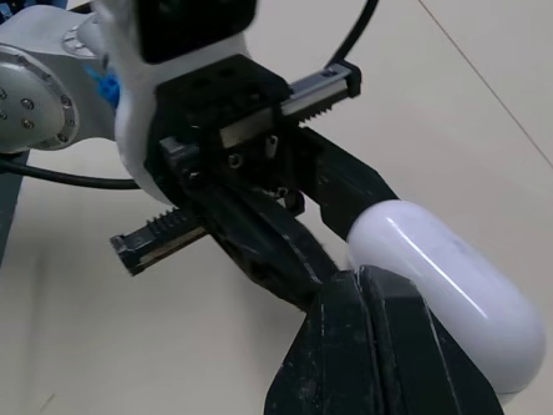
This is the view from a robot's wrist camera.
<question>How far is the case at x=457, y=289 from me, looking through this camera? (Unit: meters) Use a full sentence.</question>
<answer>The estimated depth of the case at x=457, y=289 from the camera is 0.092 m.</answer>
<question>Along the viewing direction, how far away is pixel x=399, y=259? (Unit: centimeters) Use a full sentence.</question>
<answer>Pixel x=399, y=259 lies at roughly 10.4 cm from the camera.</answer>
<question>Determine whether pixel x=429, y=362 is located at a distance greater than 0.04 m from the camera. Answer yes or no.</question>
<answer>Yes.</answer>
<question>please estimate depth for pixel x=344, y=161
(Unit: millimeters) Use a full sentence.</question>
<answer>Pixel x=344, y=161 appears at a camera distance of 161 mm.</answer>
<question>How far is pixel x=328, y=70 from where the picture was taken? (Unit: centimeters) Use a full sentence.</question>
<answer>The camera sees pixel x=328, y=70 at a depth of 18.3 cm.</answer>
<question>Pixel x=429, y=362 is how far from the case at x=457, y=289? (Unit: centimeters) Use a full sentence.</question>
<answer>The distance separating the case at x=457, y=289 and pixel x=429, y=362 is roughly 3.3 cm.</answer>
